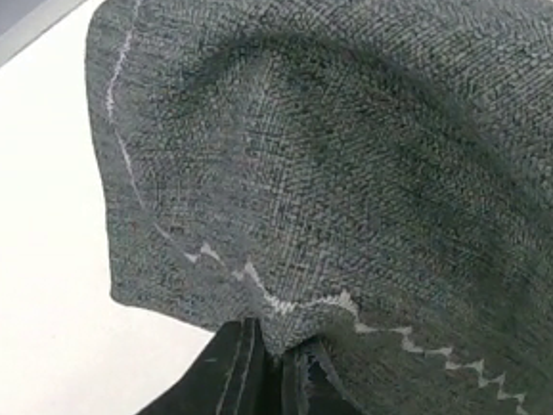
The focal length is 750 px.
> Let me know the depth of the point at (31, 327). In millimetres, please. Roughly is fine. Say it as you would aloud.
three hundred seventy-seven millimetres
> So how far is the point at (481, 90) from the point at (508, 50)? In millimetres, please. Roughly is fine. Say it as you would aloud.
eight millimetres
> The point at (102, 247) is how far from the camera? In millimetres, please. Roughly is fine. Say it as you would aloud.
three hundred seventy-eight millimetres
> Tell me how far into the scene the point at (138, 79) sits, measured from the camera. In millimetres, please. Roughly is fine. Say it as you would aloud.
one hundred thirty-nine millimetres
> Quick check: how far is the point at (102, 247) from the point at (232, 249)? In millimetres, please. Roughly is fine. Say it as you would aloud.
two hundred fifty-five millimetres
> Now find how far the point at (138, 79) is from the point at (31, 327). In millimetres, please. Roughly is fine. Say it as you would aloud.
two hundred seventy-three millimetres
